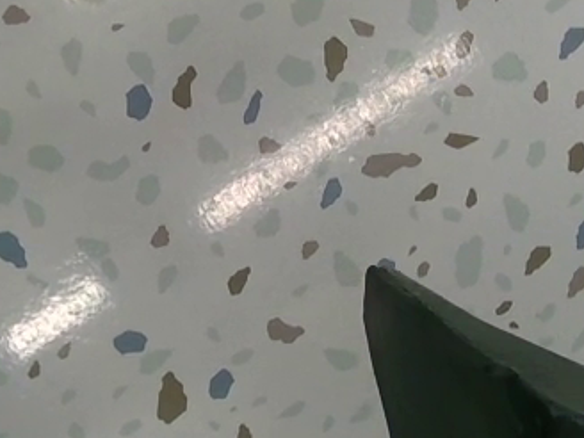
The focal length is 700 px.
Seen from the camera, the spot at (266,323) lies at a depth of 351 millimeters.
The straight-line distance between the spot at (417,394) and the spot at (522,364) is 27 millimeters.
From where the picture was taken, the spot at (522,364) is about 98 millimeters away.
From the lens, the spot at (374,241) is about 360 millimeters away.
